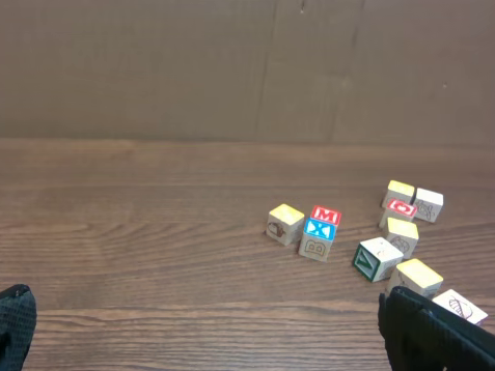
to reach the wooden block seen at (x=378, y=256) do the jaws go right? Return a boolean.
True
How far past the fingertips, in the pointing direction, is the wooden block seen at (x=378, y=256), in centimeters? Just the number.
19.1
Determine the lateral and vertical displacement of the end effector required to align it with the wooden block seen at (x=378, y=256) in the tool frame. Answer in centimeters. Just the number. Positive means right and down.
(16.8, 13.3)
